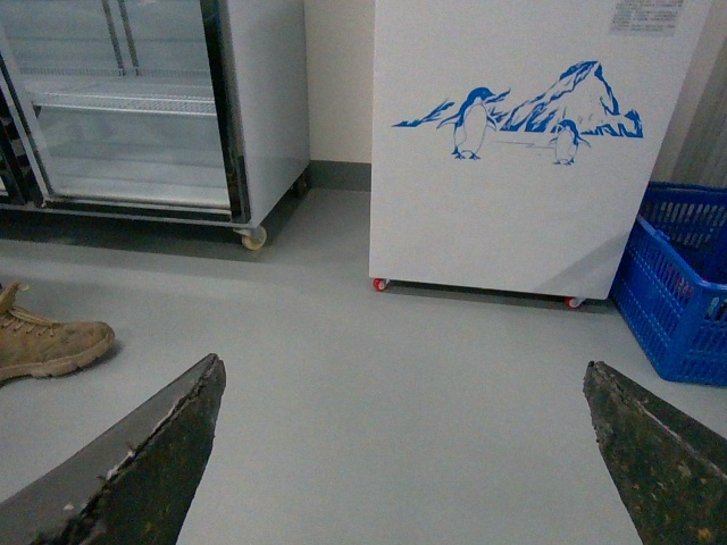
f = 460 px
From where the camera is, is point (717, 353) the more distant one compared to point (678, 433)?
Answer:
yes
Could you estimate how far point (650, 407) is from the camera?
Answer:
81 mm from the camera.
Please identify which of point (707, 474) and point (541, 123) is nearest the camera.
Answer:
Point (707, 474).
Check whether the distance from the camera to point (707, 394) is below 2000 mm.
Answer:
yes
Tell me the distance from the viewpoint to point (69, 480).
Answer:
Around 63 mm.
